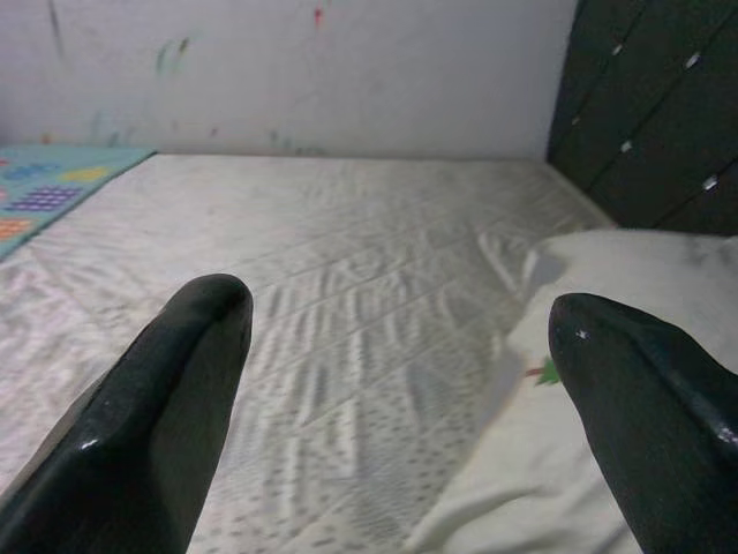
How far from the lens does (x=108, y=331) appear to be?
688mm

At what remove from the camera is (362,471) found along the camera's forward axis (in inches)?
19.63

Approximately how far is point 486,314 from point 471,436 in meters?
0.25

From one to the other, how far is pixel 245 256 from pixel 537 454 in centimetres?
65.1

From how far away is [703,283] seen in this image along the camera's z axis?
1.719 ft

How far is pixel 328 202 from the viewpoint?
111.9 cm

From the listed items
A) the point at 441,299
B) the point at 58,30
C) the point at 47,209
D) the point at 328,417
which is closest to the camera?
the point at 328,417

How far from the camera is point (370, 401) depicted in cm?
58.5

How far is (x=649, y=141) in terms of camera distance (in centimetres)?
93.0

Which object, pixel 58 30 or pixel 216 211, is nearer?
pixel 216 211

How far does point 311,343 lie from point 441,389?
0.639ft

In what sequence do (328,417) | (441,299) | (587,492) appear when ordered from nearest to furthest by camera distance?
(587,492) → (328,417) → (441,299)

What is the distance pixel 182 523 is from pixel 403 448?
0.48 metres

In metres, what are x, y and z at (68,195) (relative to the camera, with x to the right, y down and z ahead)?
(-0.727, -0.190, 1.107)

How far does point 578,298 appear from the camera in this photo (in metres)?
0.10

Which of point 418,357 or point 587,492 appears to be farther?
point 418,357

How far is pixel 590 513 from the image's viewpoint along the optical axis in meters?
0.35

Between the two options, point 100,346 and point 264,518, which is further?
point 100,346

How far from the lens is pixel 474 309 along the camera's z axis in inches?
30.06

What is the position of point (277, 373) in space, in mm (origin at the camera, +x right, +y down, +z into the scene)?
(-130, 128, 621)

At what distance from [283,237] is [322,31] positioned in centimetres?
67.4

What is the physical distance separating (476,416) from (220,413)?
1.730ft

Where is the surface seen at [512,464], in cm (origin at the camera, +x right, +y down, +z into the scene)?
(11.5, 15.8, 39.4)
